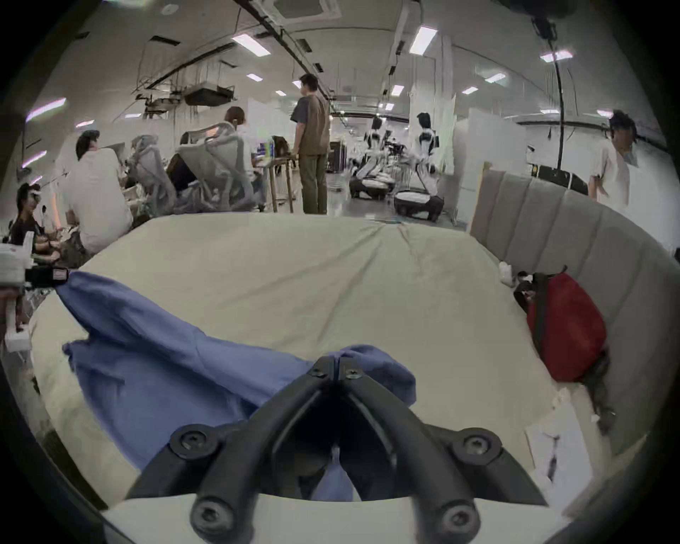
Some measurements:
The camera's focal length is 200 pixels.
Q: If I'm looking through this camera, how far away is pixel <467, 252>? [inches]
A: 26.1 inches
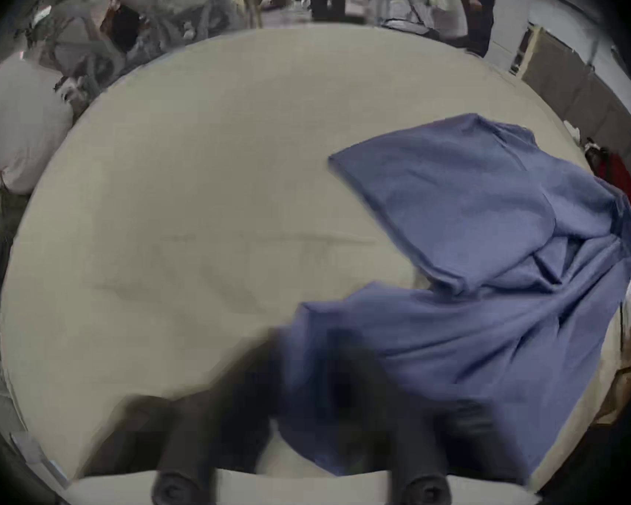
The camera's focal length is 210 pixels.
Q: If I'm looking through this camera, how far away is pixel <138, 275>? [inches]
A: 4.7 inches
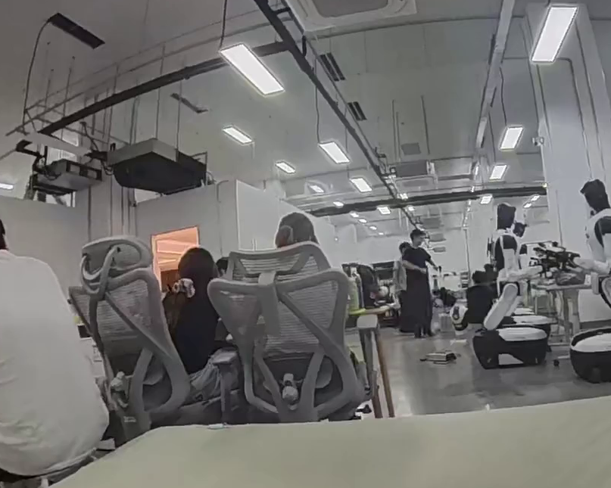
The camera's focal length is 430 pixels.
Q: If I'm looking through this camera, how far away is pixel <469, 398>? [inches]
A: 109.3 inches
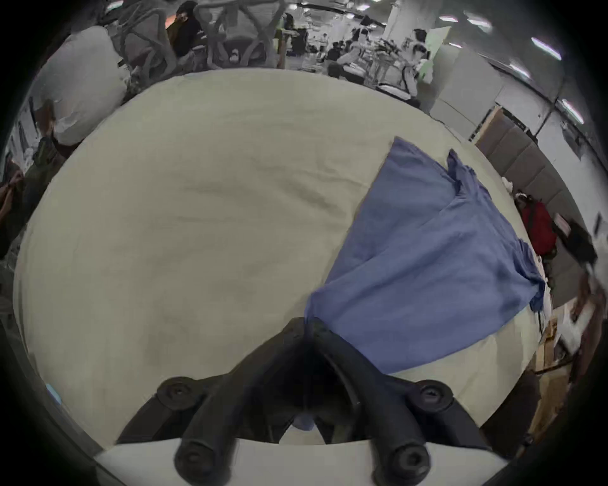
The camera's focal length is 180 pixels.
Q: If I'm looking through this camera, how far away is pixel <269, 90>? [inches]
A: 14.0 inches
